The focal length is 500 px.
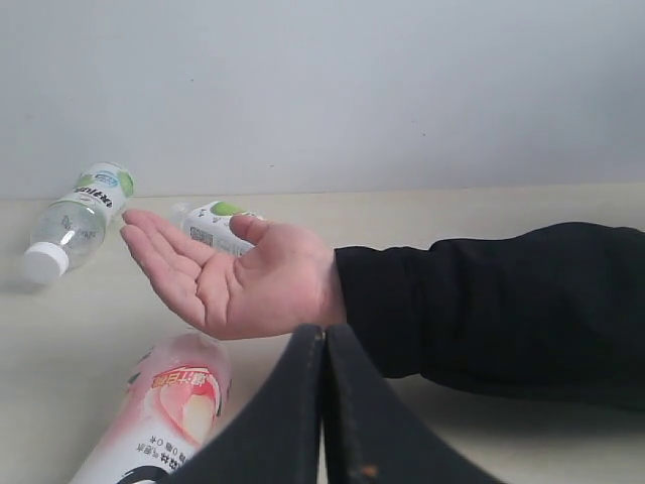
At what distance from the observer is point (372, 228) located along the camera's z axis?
1.995 feet

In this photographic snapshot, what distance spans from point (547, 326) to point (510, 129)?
1.399ft

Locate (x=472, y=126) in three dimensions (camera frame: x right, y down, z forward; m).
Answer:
(0.197, -0.126, 0.647)

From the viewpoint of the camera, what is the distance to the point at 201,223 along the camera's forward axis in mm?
520

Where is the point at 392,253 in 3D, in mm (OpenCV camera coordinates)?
(45, 19, 312)

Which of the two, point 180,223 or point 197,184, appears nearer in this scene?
point 180,223

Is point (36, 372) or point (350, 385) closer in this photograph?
point (350, 385)

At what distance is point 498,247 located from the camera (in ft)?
1.011

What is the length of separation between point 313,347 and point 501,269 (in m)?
0.217

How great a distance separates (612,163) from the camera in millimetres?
666

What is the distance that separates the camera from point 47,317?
0.485 metres

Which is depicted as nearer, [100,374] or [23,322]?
[100,374]

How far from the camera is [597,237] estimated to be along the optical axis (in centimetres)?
30.3

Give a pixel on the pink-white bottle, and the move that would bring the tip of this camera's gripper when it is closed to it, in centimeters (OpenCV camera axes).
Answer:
(160, 413), offset (-9.3, 8.0, 17.4)

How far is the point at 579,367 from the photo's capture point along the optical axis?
0.910 ft

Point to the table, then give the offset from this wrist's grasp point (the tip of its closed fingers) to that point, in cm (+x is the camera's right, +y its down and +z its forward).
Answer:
(50, 337), offset (-24.6, 7.2, 33.9)

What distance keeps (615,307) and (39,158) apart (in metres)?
0.707

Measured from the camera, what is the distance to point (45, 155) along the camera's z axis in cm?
69.4

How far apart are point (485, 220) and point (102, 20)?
0.521 m
